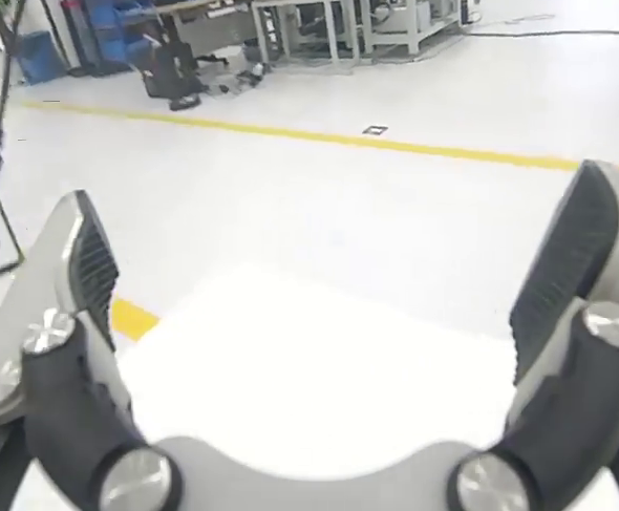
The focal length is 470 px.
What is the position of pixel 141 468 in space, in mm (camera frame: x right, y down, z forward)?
(-20, 24, 63)

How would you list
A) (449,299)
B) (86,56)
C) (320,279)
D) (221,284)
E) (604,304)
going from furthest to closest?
(86,56), (320,279), (449,299), (221,284), (604,304)

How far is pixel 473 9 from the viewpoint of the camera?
173.76 inches

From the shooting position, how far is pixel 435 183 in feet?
6.767

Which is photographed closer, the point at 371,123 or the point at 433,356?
the point at 433,356

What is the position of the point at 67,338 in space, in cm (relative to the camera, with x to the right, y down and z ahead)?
(-4.1, 1.3, 8.4)

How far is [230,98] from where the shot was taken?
3494 millimetres

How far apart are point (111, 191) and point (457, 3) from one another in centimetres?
353.8

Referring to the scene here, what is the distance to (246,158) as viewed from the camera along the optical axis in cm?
253.4

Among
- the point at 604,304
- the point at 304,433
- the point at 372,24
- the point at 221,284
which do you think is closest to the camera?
the point at 604,304

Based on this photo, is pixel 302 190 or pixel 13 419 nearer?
pixel 13 419

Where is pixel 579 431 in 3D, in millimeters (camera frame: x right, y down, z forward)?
(36, 22, 67)

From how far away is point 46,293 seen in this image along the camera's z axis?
91 mm

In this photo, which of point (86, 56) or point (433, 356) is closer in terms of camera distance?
point (433, 356)

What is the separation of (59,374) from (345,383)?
39.3cm

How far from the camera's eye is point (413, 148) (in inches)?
93.47

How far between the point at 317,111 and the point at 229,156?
2.467ft

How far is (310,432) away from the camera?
16.57 inches

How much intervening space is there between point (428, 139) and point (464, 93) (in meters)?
0.718

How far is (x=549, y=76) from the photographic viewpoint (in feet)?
9.446

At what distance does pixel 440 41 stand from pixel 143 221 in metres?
3.178

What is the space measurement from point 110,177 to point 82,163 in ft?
1.221

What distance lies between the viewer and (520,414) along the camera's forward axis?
0.071 m
